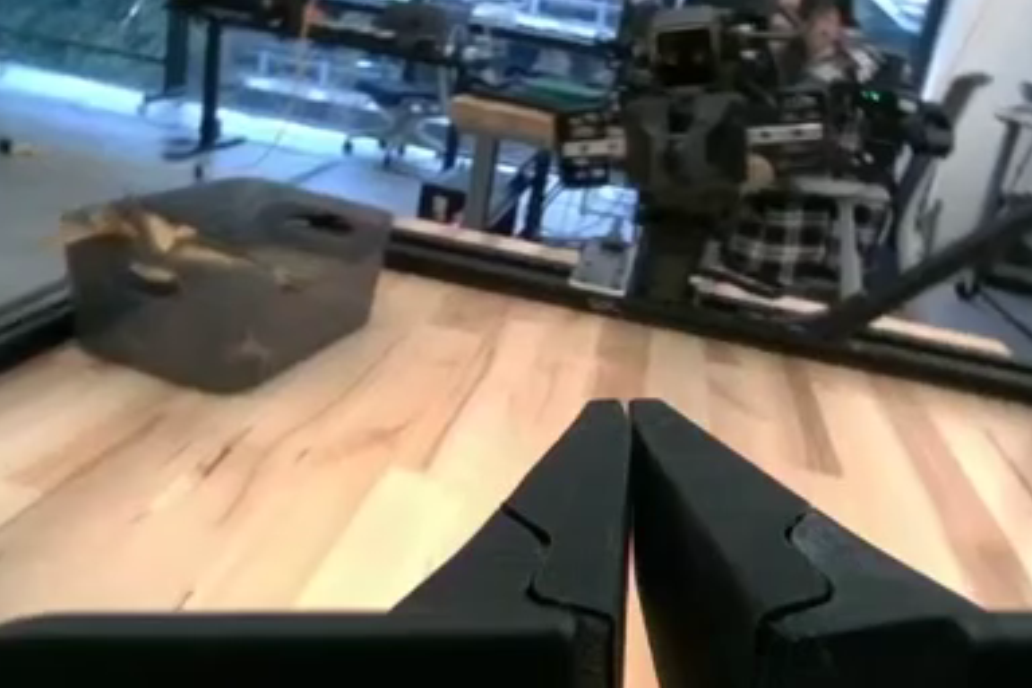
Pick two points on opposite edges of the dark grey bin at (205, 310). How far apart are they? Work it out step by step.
True size ≈ 19.5 cm
Edges: (77, 303), (379, 269)
Size in pixels = √((379 - 77)² + (303 - 269)²) = 304 px
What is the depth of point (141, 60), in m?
4.29
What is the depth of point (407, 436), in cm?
49.8
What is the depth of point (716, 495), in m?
0.08
